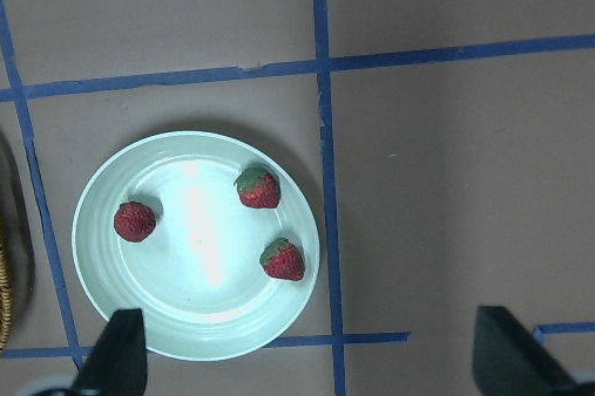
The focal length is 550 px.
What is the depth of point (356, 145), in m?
0.42
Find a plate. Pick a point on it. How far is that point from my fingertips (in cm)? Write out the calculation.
Where the fingertips would meet: at (308, 322), depth ≈ 15.9 cm
Plate: at (203, 291), depth ≈ 46.2 cm
Forward = object depth − fingertip depth = 46.2 − 15.9 = 30.3 cm
Right of the fingertips ≈ -6.6 cm
Down from the fingertips ≈ 4.7 cm
Distance = √(forward² + right² + down²) = √(30.3² + (-6.6)² + 4.7²) = 31.4 cm
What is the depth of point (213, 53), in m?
0.41
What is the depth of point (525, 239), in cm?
43.9
